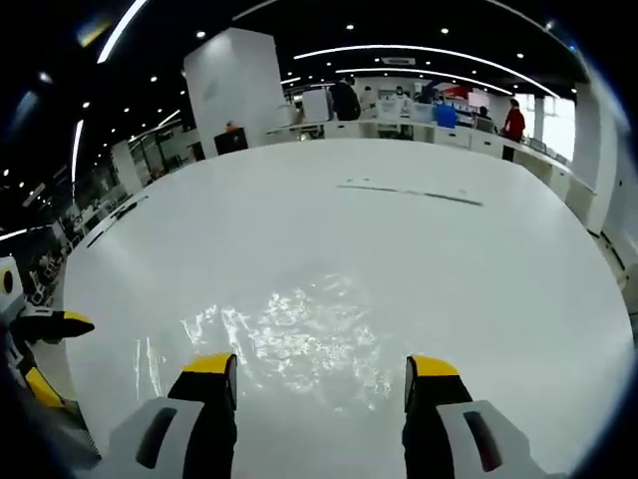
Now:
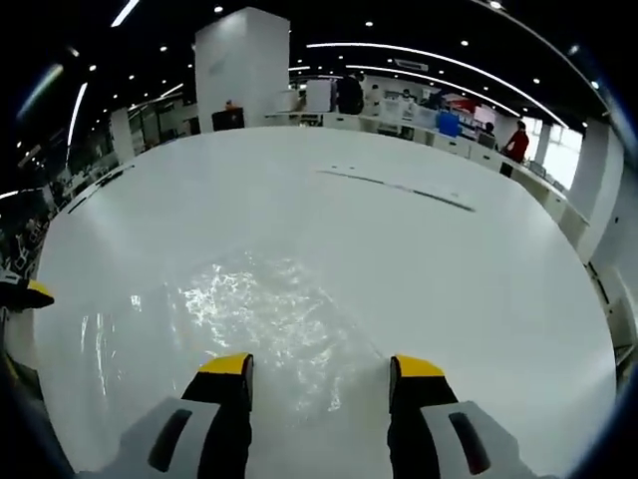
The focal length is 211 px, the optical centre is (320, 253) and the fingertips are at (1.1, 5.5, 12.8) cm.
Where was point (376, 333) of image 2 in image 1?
[407, 334]
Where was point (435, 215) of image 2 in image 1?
[447, 214]
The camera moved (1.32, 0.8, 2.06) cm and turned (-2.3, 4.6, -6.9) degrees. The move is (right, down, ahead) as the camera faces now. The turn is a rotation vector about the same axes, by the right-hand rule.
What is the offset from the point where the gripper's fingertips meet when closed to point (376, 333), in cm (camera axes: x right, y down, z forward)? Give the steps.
In image 1: (407, 334)
Lens distortion: too large to triangulate
Estimated depth ≈ 14.3 cm
Right of the camera ≈ 4.1 cm
Down from the camera ≈ 5.9 cm
Offset = (right, down, depth) - fingertips = (4.1, 5.9, 14.3) - (1.1, 5.5, 12.8) = (3.0, 0.4, 1.5) cm
Between the fingers? no
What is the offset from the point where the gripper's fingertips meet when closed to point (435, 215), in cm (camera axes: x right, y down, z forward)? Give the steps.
In image 1: (447, 214)
Lens distortion: too large to triangulate
Estimated depth ≈ 28.0 cm
Right of the camera ≈ 17.3 cm
Down from the camera ≈ -5.8 cm
Offset = (right, down, depth) - fingertips = (17.3, -5.8, 28.0) - (1.1, 5.5, 12.8) = (16.2, -11.3, 15.2) cm
Between the fingers? no
